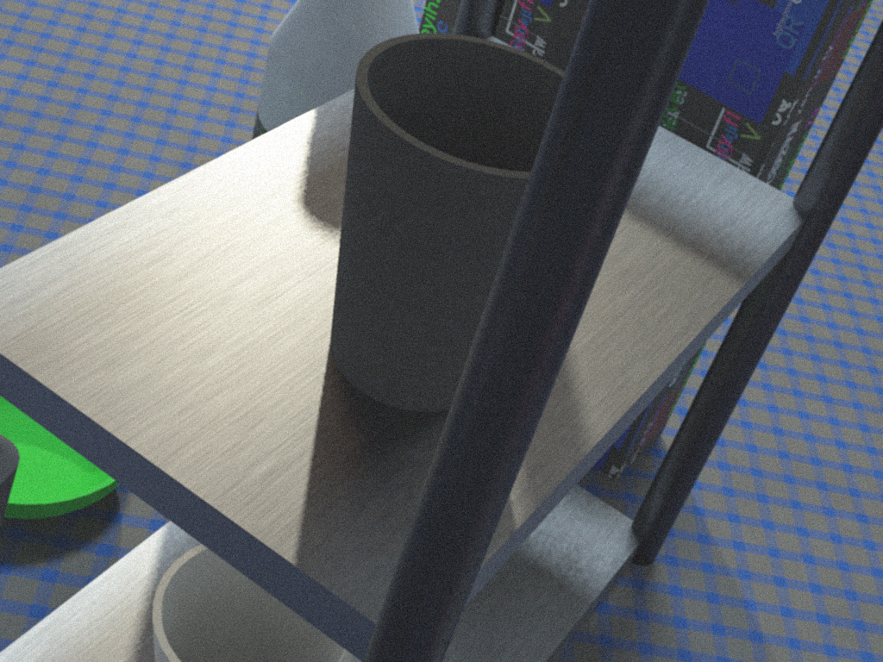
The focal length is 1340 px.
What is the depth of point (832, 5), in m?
0.555
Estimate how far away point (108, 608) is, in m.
0.571
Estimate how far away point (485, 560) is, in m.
0.366
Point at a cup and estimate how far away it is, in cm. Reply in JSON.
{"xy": [430, 206], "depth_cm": 34.8}
